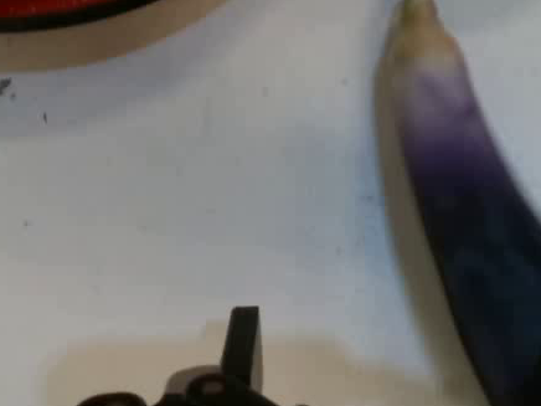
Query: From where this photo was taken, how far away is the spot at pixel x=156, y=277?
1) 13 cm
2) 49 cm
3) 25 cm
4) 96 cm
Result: 3)
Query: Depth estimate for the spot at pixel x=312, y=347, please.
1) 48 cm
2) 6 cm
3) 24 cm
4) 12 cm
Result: 3)
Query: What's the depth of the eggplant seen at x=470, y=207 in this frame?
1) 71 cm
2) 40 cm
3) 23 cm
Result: 3)
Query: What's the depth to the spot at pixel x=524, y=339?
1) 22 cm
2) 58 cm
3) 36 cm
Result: 1)
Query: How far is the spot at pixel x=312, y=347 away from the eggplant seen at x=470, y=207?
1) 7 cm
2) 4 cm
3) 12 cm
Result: 1)
